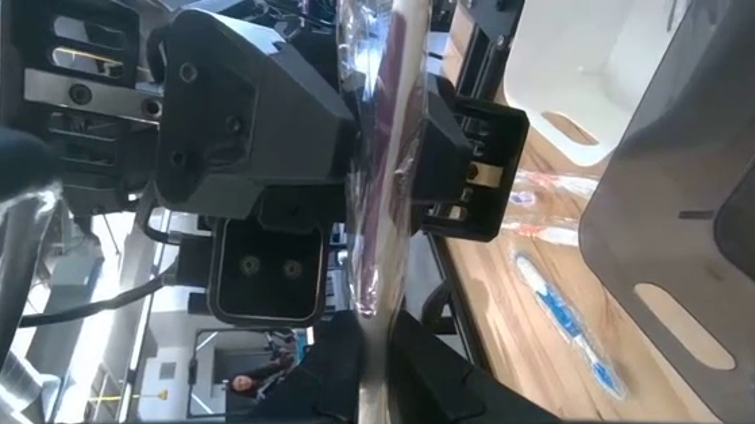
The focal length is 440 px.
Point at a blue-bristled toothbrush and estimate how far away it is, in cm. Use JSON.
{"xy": [566, 318], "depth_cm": 40.0}
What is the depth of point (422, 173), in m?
0.099
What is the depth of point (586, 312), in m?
0.374
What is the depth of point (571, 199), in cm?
38.7
